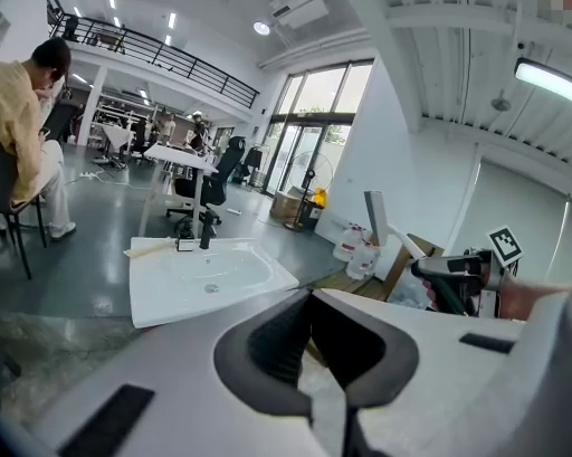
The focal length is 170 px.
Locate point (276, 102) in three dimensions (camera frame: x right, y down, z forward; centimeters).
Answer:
(-43.3, -438.1, 493.9)

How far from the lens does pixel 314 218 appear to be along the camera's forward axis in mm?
3269

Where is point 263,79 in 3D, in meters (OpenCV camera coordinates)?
(-1.044, -5.650, 5.044)

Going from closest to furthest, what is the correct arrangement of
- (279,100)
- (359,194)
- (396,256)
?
(396,256), (359,194), (279,100)

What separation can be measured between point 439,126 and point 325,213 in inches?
100.13

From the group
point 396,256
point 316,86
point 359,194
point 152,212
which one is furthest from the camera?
point 316,86

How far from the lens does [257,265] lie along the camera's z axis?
784 millimetres

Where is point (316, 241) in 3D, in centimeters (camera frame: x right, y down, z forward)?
(52.1, 23.5, 285.1)

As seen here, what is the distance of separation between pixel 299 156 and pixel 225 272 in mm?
4183

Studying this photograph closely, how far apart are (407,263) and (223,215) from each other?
104.90 inches

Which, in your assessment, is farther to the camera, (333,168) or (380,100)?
(333,168)

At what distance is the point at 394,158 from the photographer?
2.31m

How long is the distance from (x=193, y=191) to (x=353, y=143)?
2886 mm

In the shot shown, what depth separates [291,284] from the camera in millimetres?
716

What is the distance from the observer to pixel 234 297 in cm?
58.4

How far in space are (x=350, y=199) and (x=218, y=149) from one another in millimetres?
5872

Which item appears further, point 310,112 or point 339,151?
point 310,112

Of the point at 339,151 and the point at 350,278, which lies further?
the point at 339,151

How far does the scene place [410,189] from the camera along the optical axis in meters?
2.16

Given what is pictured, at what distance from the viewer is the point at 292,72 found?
4493 mm

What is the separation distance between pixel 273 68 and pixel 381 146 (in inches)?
218.42

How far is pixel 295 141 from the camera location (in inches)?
172.34

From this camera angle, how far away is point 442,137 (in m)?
1.70
